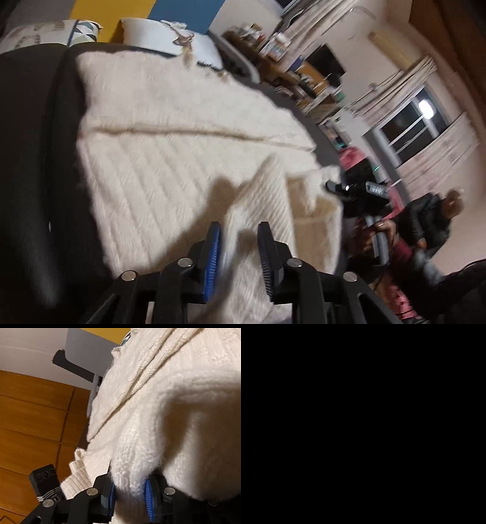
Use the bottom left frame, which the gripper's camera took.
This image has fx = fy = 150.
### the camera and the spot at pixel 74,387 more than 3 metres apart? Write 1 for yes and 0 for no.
0

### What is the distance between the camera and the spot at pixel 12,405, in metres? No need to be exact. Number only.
1.30

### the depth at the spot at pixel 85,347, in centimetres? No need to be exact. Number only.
103

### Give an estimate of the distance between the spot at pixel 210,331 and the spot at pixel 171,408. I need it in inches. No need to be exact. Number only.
3

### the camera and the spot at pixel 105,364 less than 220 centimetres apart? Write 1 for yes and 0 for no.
1

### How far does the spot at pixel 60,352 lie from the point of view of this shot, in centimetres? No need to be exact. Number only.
126

